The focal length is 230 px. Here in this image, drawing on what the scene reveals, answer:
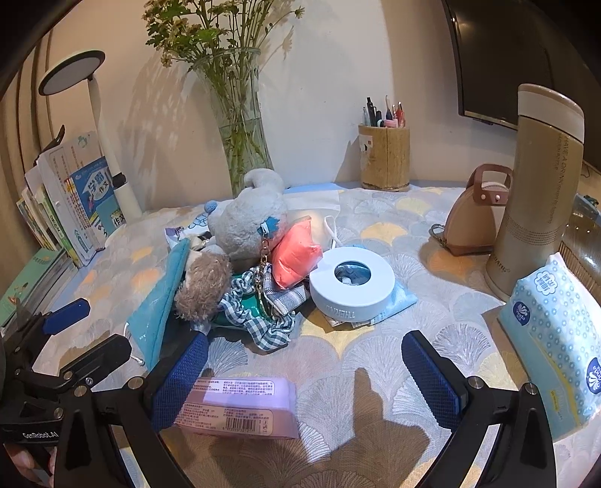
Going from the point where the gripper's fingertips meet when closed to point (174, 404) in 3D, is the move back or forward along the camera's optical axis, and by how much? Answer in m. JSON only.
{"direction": "back", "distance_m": 0.062}

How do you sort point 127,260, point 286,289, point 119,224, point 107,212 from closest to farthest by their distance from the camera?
point 286,289, point 127,260, point 107,212, point 119,224

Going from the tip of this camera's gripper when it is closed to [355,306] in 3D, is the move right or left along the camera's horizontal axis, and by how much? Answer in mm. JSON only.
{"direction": "right", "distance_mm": 35}

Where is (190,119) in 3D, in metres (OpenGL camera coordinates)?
(-0.233, 0.302, -0.366)

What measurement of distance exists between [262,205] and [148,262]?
0.813 ft

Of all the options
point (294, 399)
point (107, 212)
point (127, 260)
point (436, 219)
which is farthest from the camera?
point (107, 212)

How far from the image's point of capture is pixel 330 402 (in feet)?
0.430

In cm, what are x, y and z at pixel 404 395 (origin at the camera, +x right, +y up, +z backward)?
(6.7, -8.6, -12.5)

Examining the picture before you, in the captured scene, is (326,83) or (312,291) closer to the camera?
(312,291)

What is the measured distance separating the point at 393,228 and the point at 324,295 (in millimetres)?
165

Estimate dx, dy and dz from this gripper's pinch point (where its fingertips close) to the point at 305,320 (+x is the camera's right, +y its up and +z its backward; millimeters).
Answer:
(1, -9, -59)

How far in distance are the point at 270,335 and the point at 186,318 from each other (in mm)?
59

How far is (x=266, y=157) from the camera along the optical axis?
1.248 feet

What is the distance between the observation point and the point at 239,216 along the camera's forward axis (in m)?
0.168

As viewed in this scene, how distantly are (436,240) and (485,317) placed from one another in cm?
12.0

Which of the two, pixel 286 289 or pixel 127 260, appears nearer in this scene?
pixel 286 289

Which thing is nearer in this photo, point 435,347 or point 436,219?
point 435,347

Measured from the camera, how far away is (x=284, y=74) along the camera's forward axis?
31.4 centimetres

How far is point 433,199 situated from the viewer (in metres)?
0.321

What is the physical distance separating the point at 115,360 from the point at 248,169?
0.369 meters

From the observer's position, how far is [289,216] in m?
0.198

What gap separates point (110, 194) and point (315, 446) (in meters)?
0.655

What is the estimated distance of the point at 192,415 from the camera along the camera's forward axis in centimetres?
11.1

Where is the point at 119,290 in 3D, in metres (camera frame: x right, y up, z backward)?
(-0.266, -0.036, -0.256)

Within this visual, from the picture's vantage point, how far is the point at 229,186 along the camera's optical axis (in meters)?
0.464

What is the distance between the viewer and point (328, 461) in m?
0.100

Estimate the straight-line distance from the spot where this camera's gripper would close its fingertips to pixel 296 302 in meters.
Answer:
0.045
